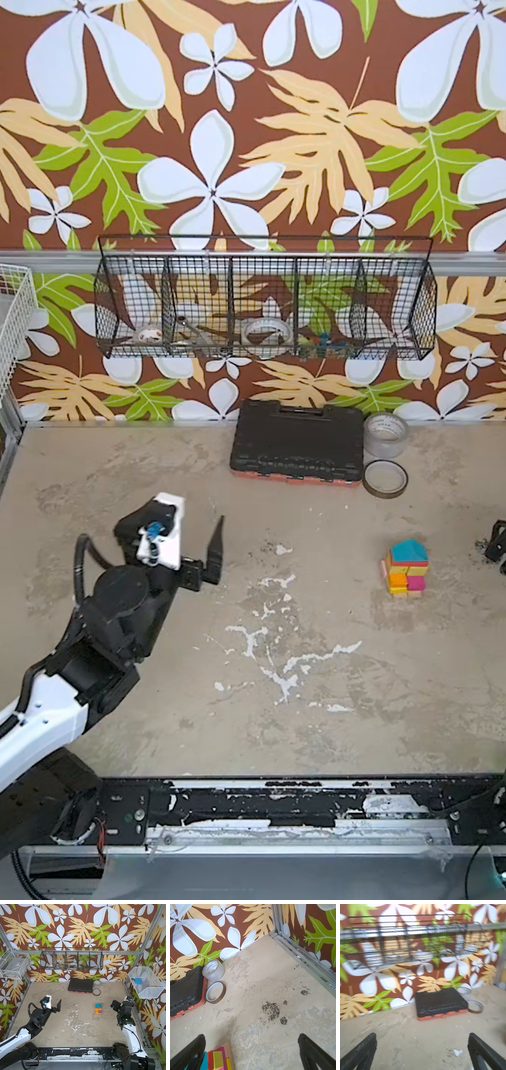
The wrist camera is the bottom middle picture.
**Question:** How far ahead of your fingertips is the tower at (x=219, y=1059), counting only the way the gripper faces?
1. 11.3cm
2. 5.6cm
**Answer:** 2

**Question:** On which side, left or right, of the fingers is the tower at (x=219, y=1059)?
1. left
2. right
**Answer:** 1

